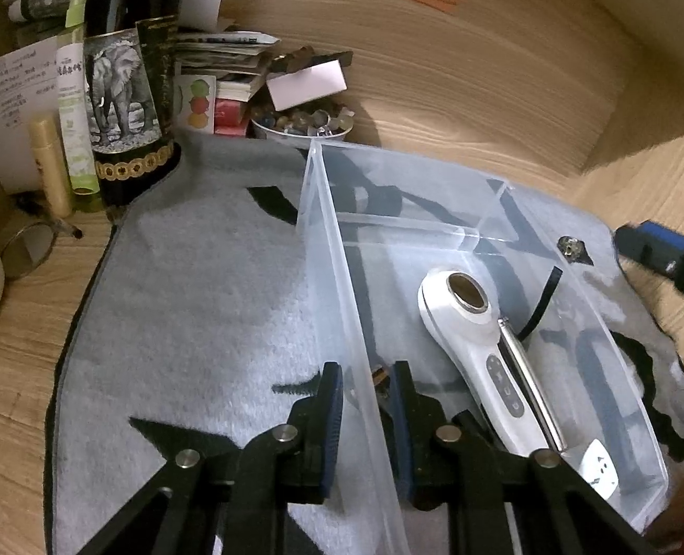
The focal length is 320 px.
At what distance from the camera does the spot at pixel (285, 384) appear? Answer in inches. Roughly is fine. 6
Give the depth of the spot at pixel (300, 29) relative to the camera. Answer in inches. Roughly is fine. 11
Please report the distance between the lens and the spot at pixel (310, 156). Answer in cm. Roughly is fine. 18
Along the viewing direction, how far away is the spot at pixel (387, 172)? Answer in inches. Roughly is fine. 8
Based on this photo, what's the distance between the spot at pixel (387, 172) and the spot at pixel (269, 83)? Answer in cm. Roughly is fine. 16
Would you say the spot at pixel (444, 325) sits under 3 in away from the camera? No
